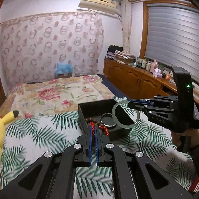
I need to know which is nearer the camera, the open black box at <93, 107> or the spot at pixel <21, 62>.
The open black box at <93, 107>.

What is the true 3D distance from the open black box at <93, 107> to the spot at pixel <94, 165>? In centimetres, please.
About 18.2 cm.

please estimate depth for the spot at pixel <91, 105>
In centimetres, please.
About 30.7 cm.

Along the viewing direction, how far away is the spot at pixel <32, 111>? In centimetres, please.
About 67.4 cm.

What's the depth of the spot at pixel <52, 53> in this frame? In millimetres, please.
About 1582 mm.

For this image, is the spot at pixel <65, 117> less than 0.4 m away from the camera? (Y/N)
Y.

